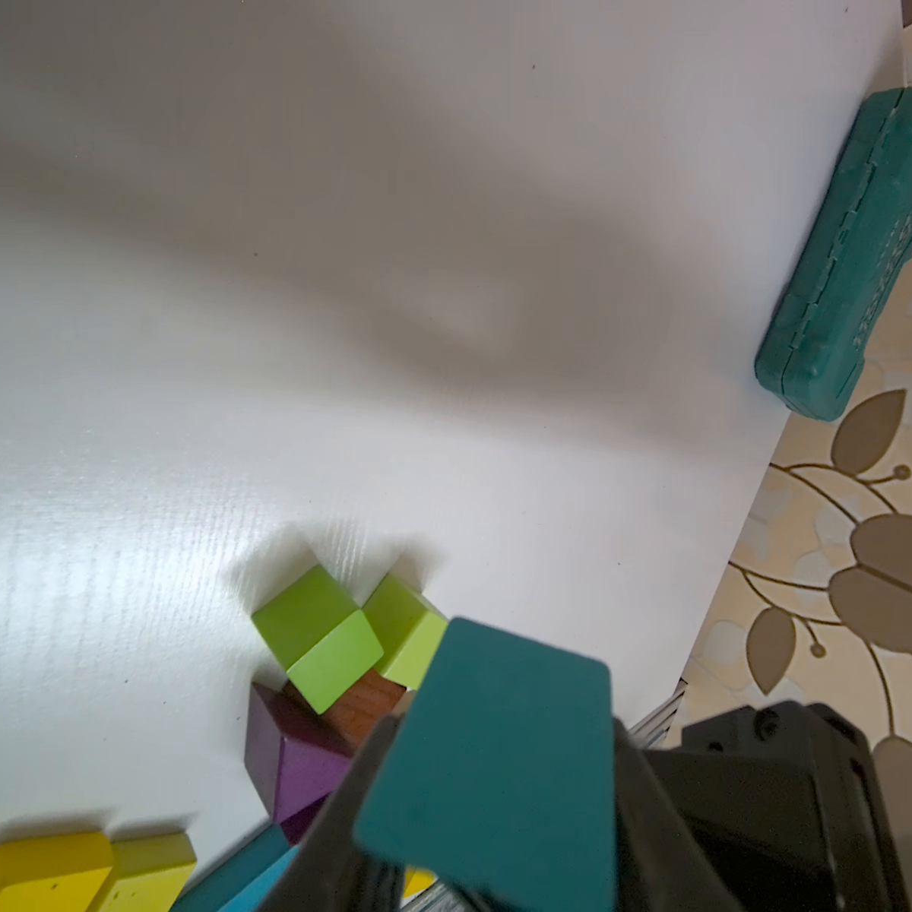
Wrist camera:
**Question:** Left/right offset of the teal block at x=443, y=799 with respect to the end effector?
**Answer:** 0.8 centimeters to the left.

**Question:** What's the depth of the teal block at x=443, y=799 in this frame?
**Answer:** Approximately 6.7 centimeters.

